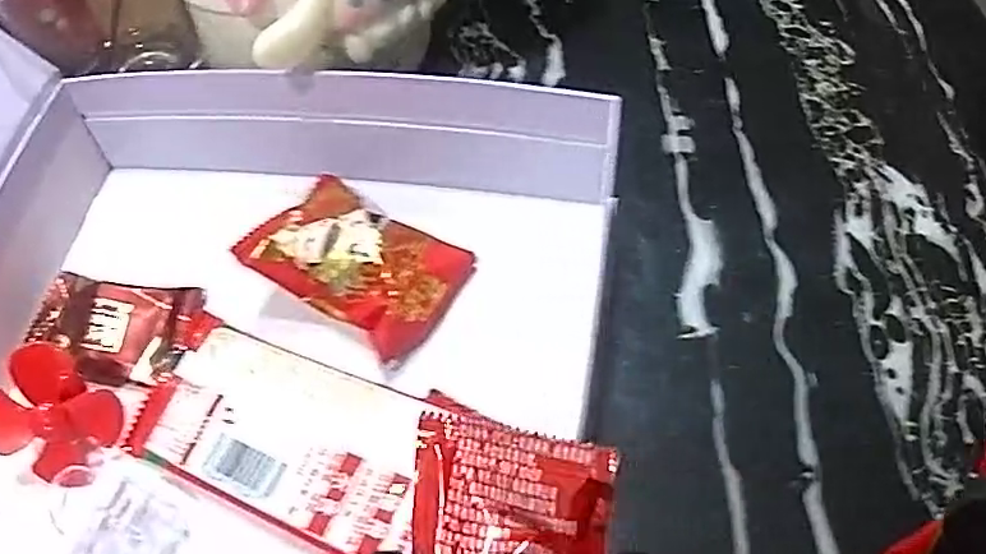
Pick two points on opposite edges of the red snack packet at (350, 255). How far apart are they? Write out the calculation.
Physical size ≈ 6.7 cm
Opposite edges: (286, 209), (441, 319)
Size in the image = √((441 − 286)² + (319 − 209)²) = 190 px
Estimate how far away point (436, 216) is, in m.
0.293
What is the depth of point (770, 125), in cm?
31.6
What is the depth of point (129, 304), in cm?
26.6
